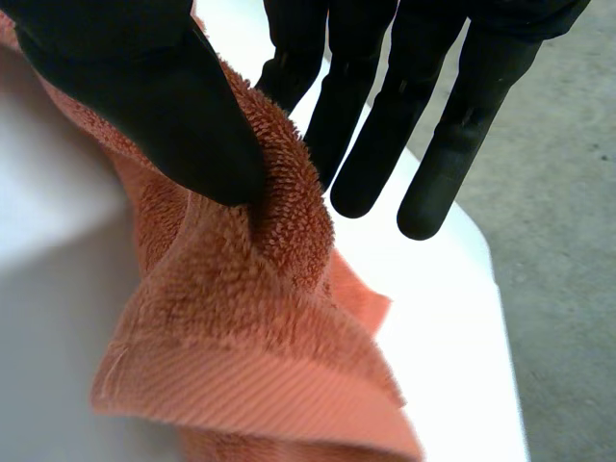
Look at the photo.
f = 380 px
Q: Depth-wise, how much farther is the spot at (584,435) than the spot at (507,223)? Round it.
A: 12 cm
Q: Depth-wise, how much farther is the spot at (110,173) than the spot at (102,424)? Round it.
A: 6 cm
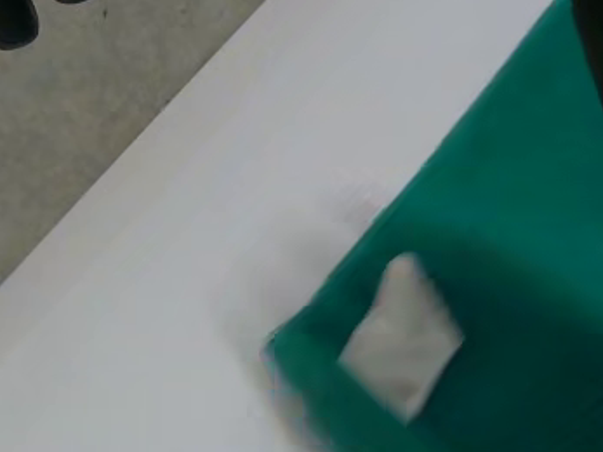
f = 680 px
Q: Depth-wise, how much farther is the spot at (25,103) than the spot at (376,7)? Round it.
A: 16 cm
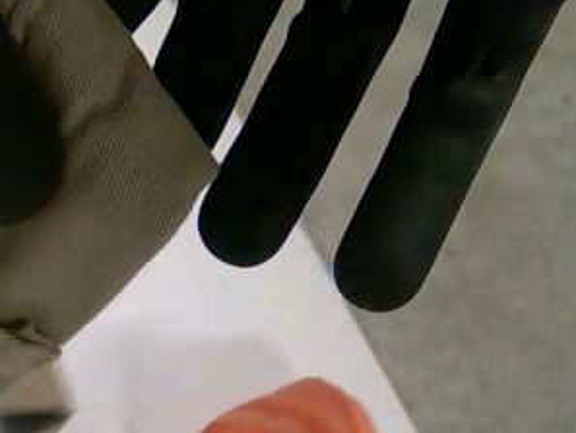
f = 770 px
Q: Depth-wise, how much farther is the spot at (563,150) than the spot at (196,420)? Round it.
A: 22 cm
